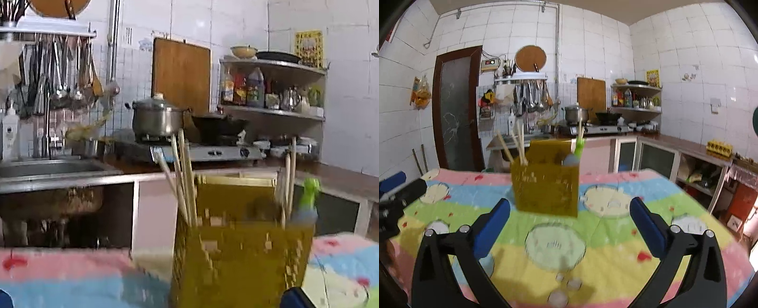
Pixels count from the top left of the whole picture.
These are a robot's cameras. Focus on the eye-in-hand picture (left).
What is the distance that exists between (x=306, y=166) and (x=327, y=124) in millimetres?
431

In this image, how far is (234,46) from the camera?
6.879 ft

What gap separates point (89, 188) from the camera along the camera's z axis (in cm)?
117.8

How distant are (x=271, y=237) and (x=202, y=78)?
1840mm

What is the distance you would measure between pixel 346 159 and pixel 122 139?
1.466 meters

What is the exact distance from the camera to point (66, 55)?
1.479 meters

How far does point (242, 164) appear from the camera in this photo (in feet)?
5.438

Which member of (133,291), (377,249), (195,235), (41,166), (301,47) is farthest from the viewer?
(301,47)

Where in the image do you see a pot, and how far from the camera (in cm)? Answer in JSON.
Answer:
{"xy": [157, 117], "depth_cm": 147.2}

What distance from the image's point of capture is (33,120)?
1.439m

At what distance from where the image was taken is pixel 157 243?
4.536 feet

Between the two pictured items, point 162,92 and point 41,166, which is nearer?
point 41,166

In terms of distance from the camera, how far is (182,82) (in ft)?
6.501

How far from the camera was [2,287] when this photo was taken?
0.345 m

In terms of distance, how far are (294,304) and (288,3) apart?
2.663 m

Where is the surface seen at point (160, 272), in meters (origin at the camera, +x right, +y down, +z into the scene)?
(-0.040, 0.169, 0.444)

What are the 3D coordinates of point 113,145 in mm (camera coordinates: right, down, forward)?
(-379, -46, 1606)

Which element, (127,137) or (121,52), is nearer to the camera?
(127,137)
